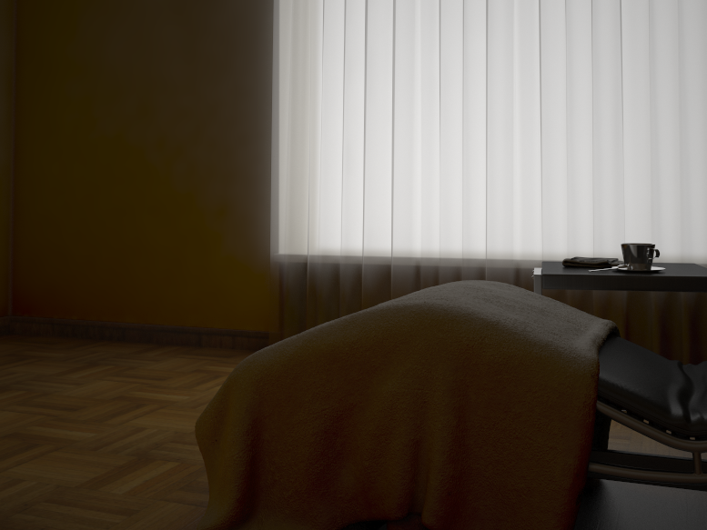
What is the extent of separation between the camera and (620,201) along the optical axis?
3.23m

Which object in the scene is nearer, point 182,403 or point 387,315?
point 387,315

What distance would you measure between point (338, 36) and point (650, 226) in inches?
64.0

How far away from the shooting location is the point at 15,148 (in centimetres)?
452

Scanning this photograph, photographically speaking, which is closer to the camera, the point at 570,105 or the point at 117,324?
the point at 570,105

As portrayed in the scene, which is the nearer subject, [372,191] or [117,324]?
[372,191]

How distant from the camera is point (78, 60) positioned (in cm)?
433

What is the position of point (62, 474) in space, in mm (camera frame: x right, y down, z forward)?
(-775, 552, 2227)

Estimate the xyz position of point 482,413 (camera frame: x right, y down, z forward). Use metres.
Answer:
(0.26, 0.29, 1.63)

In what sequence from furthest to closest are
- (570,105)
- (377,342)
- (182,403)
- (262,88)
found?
(262,88) > (570,105) > (182,403) > (377,342)

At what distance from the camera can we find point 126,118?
13.9ft

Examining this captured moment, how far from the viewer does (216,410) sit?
1872mm

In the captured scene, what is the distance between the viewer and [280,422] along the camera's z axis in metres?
1.80

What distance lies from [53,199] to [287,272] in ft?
5.06

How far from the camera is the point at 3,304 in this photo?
14.9 ft

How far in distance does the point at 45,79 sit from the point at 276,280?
1830 mm

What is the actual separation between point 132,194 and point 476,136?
6.18 feet

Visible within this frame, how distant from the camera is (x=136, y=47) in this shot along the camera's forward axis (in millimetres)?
4181

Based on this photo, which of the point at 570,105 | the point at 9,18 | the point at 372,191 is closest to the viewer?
the point at 570,105

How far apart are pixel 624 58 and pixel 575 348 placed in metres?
2.00

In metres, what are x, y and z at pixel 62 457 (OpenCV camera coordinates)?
(-0.82, 0.54, 2.36)

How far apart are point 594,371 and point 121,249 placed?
3219 mm

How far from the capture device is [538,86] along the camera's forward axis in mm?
3357
